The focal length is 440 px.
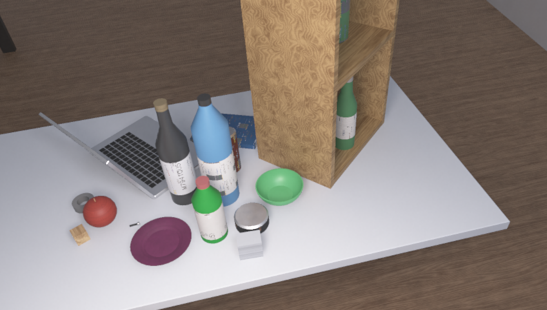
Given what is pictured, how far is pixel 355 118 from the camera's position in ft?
3.952

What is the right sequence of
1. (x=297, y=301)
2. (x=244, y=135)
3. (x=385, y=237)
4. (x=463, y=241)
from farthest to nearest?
(x=463, y=241) > (x=297, y=301) > (x=244, y=135) > (x=385, y=237)

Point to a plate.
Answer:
[160, 241]

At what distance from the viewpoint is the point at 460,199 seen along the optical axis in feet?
3.672

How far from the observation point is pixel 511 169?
7.998 feet

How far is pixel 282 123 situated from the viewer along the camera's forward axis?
3.722 feet

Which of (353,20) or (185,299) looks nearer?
(185,299)

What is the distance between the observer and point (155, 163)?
50.46 inches

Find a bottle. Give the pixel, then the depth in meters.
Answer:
(174, 156), 1.055 meters

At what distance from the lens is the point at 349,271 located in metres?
2.018

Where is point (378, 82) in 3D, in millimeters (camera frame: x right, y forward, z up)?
(304, 1279, 209)

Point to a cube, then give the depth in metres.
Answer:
[80,234], 1.072 metres

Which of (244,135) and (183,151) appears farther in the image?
(244,135)

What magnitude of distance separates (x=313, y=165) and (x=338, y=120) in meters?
0.147

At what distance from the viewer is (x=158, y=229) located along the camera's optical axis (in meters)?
1.102

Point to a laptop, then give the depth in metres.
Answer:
(133, 155), 1.313 metres

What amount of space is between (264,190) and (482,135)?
6.505 feet

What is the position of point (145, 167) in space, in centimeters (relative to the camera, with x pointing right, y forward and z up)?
(-36.6, 126.8, -3.6)

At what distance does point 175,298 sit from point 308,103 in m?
0.530

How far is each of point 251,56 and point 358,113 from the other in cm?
46.9

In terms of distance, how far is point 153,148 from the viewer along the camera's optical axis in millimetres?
1331
